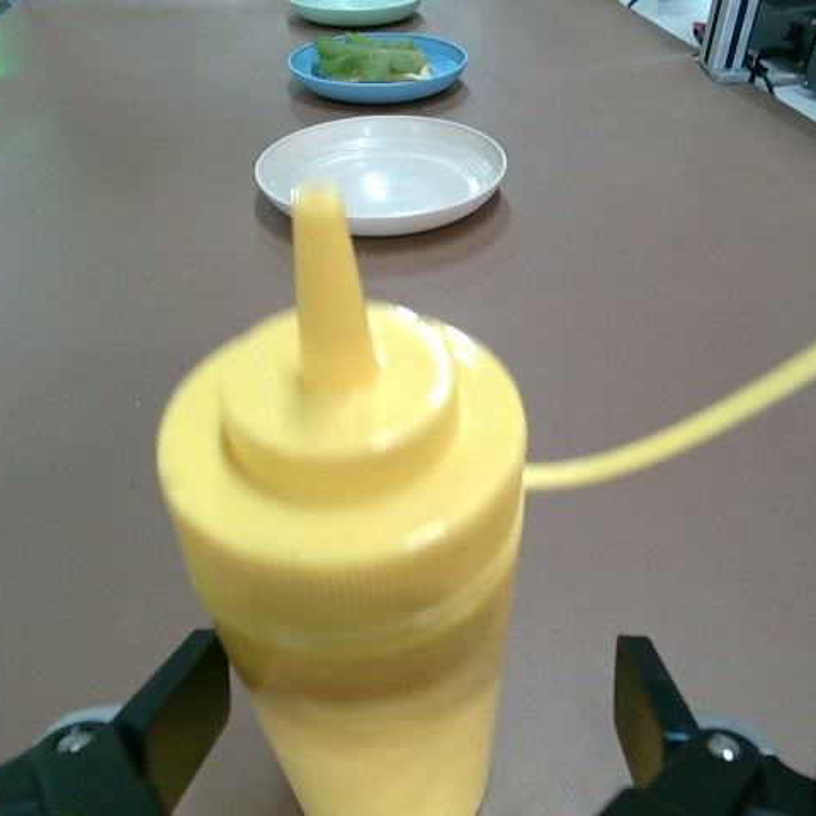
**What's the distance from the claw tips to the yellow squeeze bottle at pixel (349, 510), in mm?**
85 millimeters

